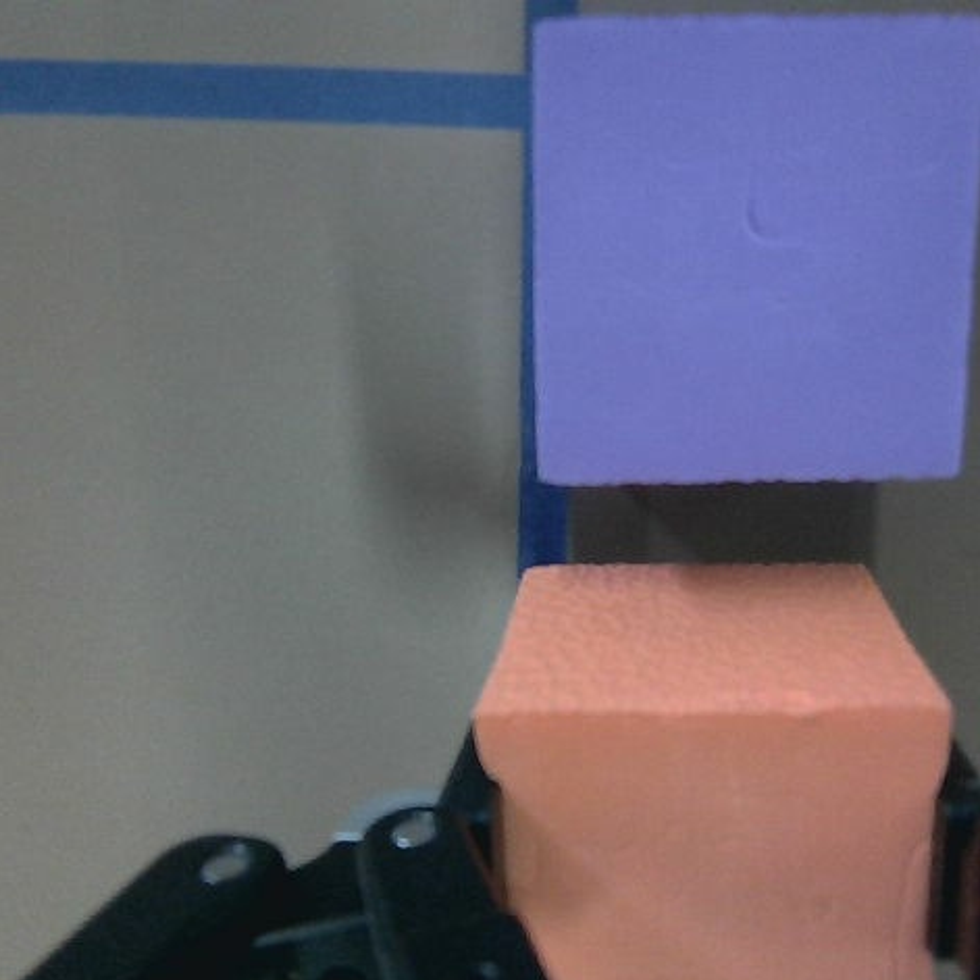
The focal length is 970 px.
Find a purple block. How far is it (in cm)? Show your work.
Pixel: (756, 186)
Edges: (535, 250), (972, 250)
Apparent size = 972 − 535 = 437 px
Real size ≈ 5.8 cm
Depth = focal length × real size / apparent size = 970 × 5.8 / 437 = 12.9 cm
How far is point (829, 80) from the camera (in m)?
0.124
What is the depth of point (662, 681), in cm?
13.0
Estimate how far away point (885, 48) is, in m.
0.124
